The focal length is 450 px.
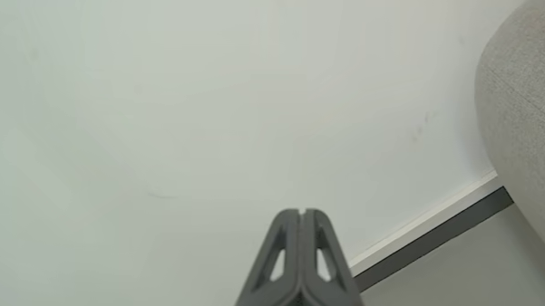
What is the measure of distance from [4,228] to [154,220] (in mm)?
231

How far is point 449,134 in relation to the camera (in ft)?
2.052

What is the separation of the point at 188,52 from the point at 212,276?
14.89 inches

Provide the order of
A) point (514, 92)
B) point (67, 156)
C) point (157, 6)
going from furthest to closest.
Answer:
point (67, 156)
point (157, 6)
point (514, 92)

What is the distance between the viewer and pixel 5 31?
0.560 m

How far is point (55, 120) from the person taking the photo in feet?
2.011

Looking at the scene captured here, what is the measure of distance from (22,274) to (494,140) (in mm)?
738

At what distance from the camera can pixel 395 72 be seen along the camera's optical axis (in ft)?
1.910

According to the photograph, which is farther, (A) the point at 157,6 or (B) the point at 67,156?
(B) the point at 67,156

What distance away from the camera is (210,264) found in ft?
2.414

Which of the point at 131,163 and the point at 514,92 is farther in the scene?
the point at 131,163

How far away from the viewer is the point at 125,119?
2.011ft

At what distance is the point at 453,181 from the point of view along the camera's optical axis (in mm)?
663

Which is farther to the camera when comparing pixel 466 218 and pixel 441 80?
pixel 466 218

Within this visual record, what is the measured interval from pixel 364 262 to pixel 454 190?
0.611 ft

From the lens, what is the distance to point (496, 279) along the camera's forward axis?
59.9 cm

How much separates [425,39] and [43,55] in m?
0.473

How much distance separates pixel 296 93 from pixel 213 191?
7.64 inches

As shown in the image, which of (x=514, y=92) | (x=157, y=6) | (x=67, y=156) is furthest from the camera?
(x=67, y=156)

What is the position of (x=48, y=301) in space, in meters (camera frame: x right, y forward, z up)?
(-0.389, 0.770, -0.257)

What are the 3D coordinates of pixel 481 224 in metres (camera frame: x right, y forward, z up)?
(0.334, 0.686, -0.115)

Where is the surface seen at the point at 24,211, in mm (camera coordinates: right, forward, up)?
(-372, 683, -89)

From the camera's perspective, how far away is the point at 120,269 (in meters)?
0.737
